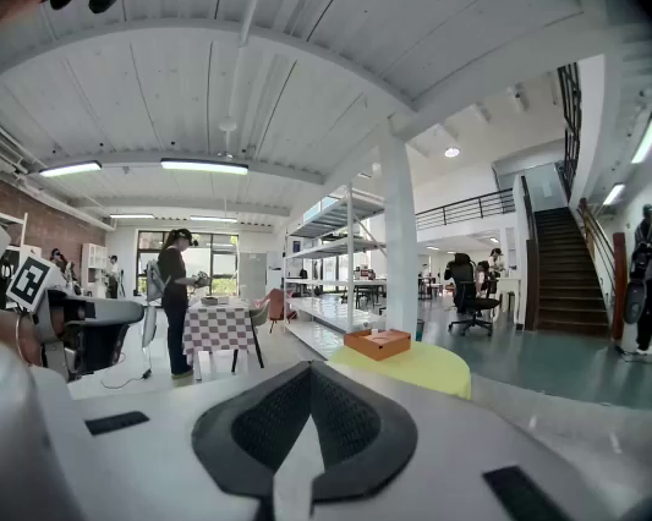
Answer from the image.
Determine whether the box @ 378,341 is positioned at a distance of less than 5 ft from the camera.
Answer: Yes
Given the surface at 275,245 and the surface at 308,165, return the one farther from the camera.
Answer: surface at 275,245
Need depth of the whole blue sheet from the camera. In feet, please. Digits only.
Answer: Not in the image
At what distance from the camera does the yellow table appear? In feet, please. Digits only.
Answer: 2.2
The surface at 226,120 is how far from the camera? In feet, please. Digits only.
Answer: 4.9
